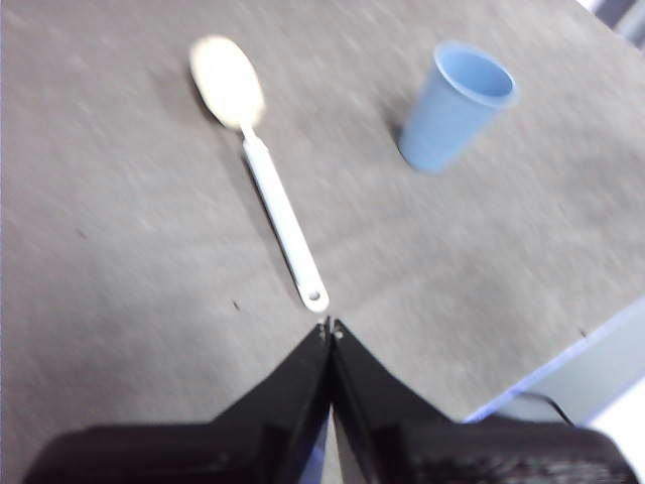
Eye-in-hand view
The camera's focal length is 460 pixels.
Q: To get my fingers lined up with the brush seen at (x=264, y=171), which way and how far do I move sideways? In cm, please. Use a full sentence.
A: To be in line with the brush seen at (x=264, y=171), the fingertips should slide 5.6 cm left.
Q: Right or left: which way to slide the gripper toward the cup seen at (x=456, y=106)? Use a full sentence.
A: The cup seen at (x=456, y=106) is positioned to the gripper's right.
Q: Along the gripper's pointing direction, how far is the fingertip plane from the brush seen at (x=264, y=171)? In cm, please. Use a full sentence.
A: In the gripper's forward direction, the gap from the tips to the brush seen at (x=264, y=171) measures 27.3 cm.
Q: Am I supposed to move up or down in my camera frame to point at the cup seen at (x=456, y=106)? Use a full sentence.
A: Seen from the hand camera, aiming at the cup seen at (x=456, y=106) calls for a shift up.
Q: Given the gripper's current pointing direction, how far ahead of the fingertips is the cup seen at (x=456, y=106)? In cm, please. Use a full sentence.
A: The cup seen at (x=456, y=106) lies ahead of the gripper tips, along the gripper axis, by 33.4 cm.
